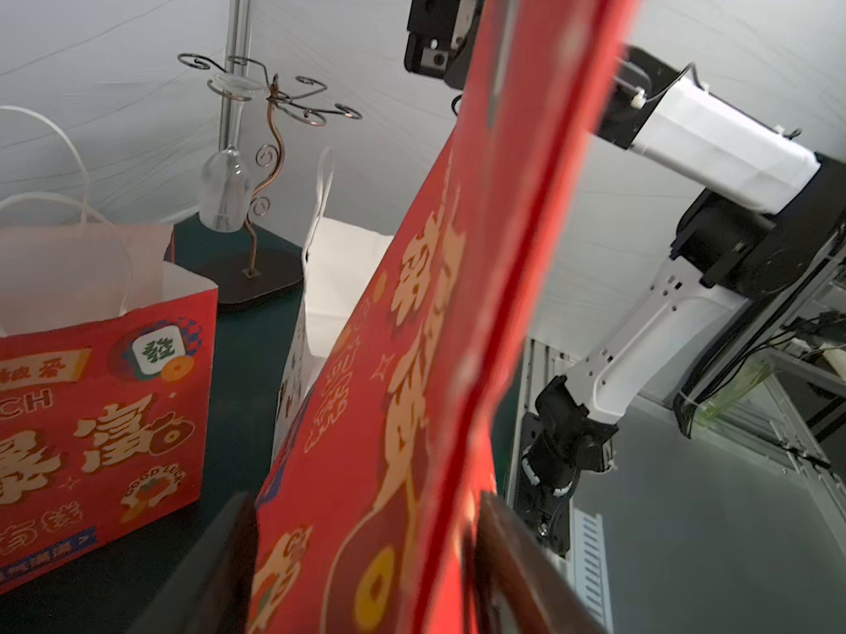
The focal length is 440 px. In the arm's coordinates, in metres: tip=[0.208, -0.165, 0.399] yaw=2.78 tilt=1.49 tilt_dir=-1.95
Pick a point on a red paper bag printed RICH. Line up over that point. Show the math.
Red paper bag printed RICH: at (21, 437)
Going straight down, the gripper lands at: (367, 520)
Offset right in the picture: about -0.199 m
Offset up in the picture: about 0.149 m
Picture right, in the arm's axes = (cos(yaw), sin(yaw)) = (cos(2.78), sin(2.78)) = (-0.935, 0.354)
Picture up, in the arm's axes = (-sin(yaw), cos(yaw)) = (-0.354, -0.935)
Move = offset right * picture right + offset up * picture up = -0.199 * (-0.935, 0.354) + 0.149 * (-0.354, -0.935) = (0.133, -0.210) m
Goal = tip + move = (0.208, -0.165) + (0.133, -0.210) = (0.341, -0.375) m
Length of the move = sqrt(0.133^2 + (-0.210)^2) = 0.249 m
Lined up before moving (within 0.02 m)? 0.249 >= 0.02, so no
